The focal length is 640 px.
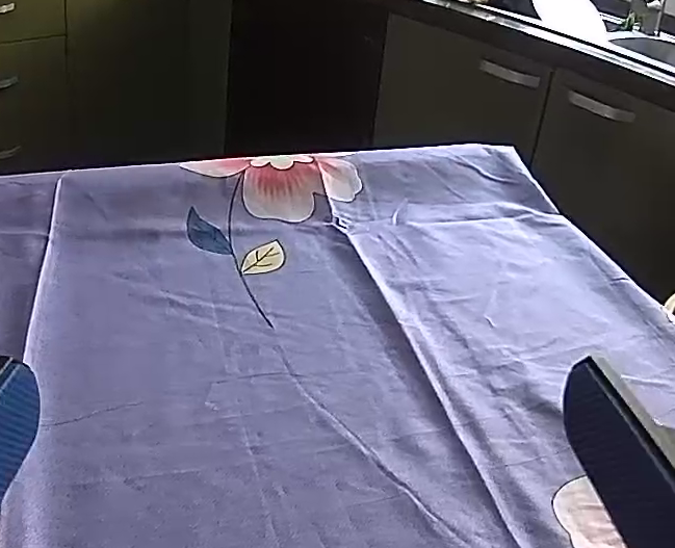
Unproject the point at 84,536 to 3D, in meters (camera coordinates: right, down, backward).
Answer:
(-0.116, 0.127, -0.269)

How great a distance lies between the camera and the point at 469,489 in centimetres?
32.4

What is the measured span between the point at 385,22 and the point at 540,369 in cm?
100.8

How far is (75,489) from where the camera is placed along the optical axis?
28.9 centimetres

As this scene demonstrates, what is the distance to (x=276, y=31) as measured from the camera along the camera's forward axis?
1520 millimetres

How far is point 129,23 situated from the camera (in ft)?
5.708

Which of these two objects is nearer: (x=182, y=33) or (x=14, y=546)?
(x=14, y=546)

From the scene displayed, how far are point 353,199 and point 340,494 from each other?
0.310m

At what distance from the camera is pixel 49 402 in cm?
33.2

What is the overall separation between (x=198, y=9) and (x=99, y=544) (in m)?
1.805

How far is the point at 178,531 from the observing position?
11.10 inches

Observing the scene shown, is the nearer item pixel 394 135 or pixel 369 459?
pixel 369 459

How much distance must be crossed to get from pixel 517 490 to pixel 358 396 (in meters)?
0.109

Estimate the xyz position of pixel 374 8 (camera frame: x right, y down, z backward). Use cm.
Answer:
(8.2, -54.6, -124.6)

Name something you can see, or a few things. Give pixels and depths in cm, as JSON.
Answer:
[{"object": "purple flowered tablecloth", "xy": [262, 442], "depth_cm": 33.8}]

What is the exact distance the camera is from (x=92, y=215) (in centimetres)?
48.1

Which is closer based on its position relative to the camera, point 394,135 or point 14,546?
point 14,546

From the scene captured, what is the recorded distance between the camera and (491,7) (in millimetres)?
1147
